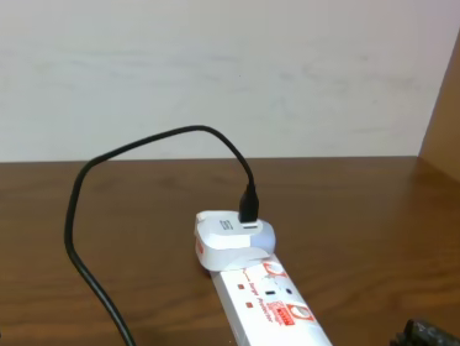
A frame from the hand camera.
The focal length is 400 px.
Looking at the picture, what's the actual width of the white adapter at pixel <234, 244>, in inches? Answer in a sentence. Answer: To fit around the white adapter at pixel <234, 244>, the fingers should spread 2.7 inches.
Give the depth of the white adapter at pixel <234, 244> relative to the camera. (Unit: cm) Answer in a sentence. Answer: The camera sees the white adapter at pixel <234, 244> at a depth of 34.4 centimetres.
